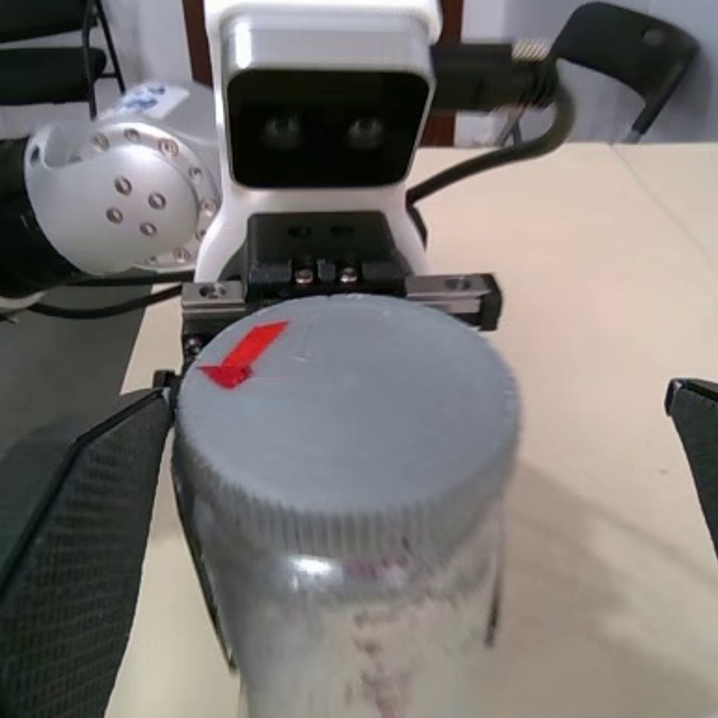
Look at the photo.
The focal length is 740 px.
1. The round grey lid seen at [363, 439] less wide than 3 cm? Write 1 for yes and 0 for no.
0
